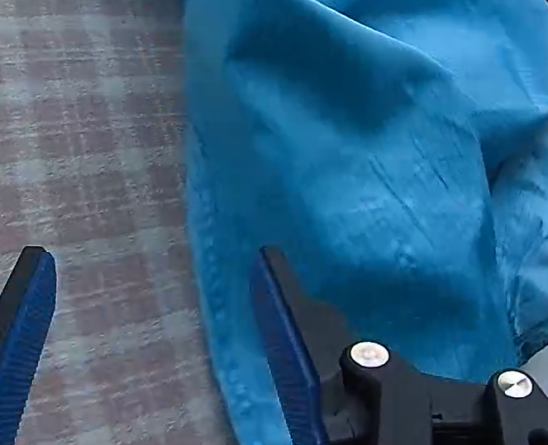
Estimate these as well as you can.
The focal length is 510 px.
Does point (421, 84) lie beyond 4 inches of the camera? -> yes
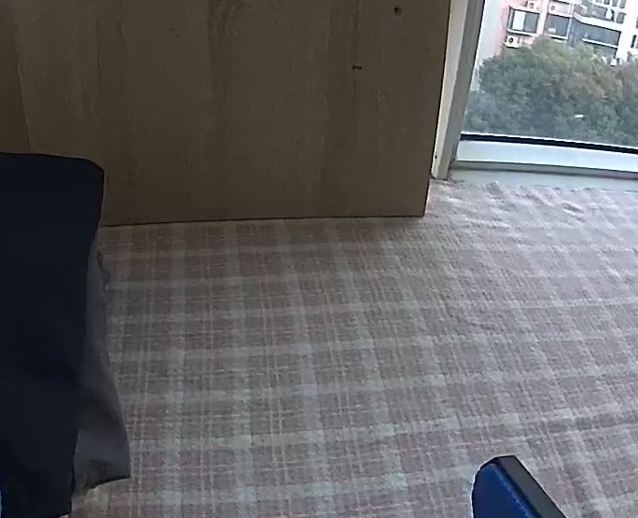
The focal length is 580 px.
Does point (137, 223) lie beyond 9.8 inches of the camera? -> yes
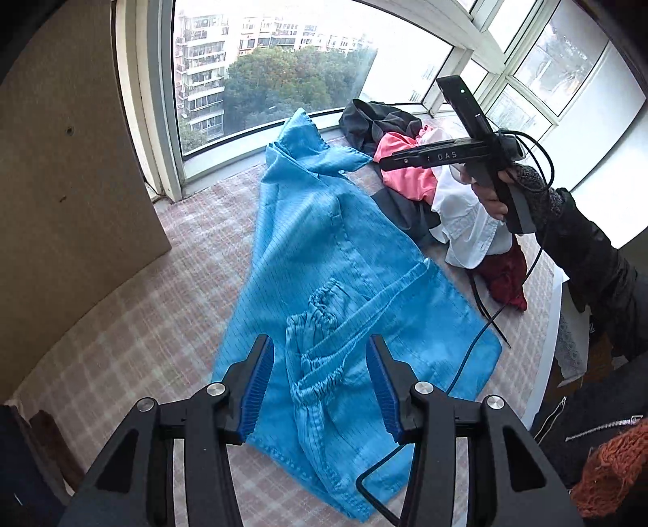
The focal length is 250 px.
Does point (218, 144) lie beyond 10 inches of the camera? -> yes
